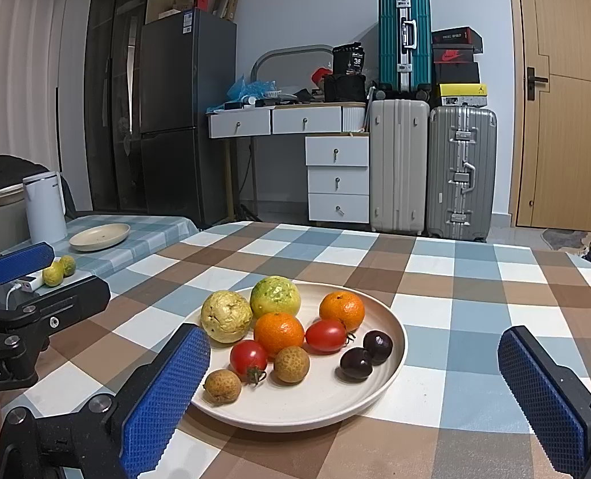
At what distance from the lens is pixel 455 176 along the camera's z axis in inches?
73.55

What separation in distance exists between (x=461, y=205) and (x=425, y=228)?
28.6 cm

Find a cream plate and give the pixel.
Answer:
(384, 368)

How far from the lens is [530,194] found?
8.097ft

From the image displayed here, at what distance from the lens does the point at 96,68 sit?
297.4cm

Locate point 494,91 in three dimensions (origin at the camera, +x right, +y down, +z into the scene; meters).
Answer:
(1.583, -1.230, 2.333)

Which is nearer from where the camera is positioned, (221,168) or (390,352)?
(390,352)

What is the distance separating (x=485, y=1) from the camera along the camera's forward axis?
2.101 meters

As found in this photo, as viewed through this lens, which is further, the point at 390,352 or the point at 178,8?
the point at 178,8

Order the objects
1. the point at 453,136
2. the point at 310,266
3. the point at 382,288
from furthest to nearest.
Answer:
the point at 453,136
the point at 310,266
the point at 382,288

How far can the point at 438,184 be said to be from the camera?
1.937 meters

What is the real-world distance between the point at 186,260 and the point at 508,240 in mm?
2408

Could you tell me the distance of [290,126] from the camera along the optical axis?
2.302 metres

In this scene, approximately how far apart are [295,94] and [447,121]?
1372 millimetres

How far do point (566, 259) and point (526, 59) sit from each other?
2623 mm

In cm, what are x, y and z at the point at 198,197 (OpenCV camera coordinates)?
(-80.9, -33.6, 279.3)

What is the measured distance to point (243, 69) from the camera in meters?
3.001

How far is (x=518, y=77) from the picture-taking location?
2218mm
